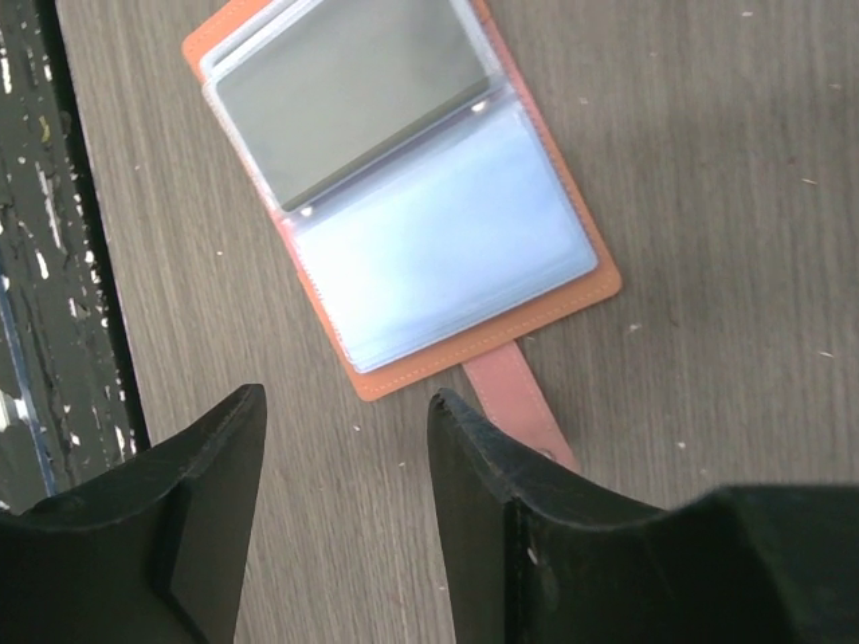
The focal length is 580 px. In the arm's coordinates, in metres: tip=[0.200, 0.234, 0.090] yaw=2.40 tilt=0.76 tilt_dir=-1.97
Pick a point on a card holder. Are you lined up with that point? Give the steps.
Card holder: pixel (371, 101)
Where the gripper would land if it went straight down: (400, 348)
Gap right in the picture ≈ -0.010 m
Gap up in the picture ≈ 0.087 m
Picture right, in the arm's axes = (cos(yaw), sin(yaw)) = (cos(2.40), sin(2.40)) = (-0.737, 0.675)
Picture up, in the arm's axes = (-sin(yaw), cos(yaw)) = (-0.675, -0.737)
Move = gap right × picture right + gap up × picture up = -0.010 × (-0.737, 0.675) + 0.087 × (-0.675, -0.737) = (-0.051, -0.071) m
Goal = tip + move = (0.200, 0.234) + (-0.051, -0.071) = (0.149, 0.163) m
Length of the move = √((-0.051)² + (-0.071)²) = 0.087 m
Lined up (within 0.02 m)? 0.087 ≥ 0.02, so no
